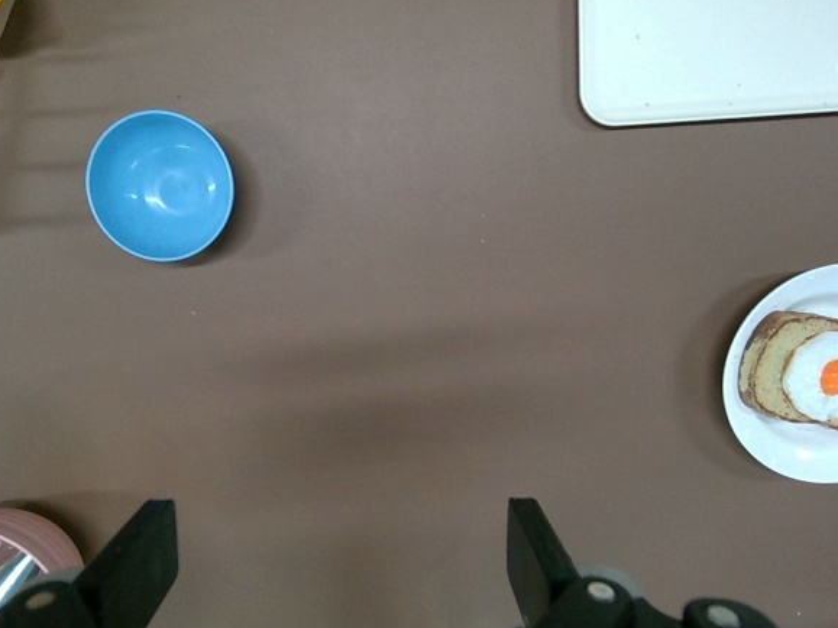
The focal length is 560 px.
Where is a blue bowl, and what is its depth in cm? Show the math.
Location: (158, 172)
Edge pixels: (105, 131), (214, 240)
Apparent size = sqrt((214 - 105)^2 + (240 - 131)^2) = 154 px
True size: about 13.5 cm
Depth = focal length * true size / apparent size = 560 * 13.5 / 154 = 49.1 cm
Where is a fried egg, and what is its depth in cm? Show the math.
Location: (811, 375)
Edge pixels: (810, 339), (810, 417)
Apparent size = 417 - 339 = 78 px
True size: about 7.8 cm
Depth = focal length * true size / apparent size = 560 * 7.8 / 78 = 56.0 cm
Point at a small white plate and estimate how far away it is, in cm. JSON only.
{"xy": [795, 450], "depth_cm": 56.5}
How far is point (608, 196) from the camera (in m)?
0.551
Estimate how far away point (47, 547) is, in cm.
55.5
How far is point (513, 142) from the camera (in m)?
0.545
